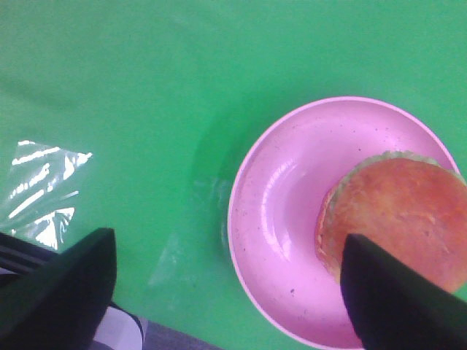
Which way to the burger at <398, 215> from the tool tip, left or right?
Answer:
right
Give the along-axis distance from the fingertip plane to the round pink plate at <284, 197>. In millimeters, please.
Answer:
184
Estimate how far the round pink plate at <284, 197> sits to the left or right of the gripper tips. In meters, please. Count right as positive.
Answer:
+0.049
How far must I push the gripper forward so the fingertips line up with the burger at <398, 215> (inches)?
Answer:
4.0
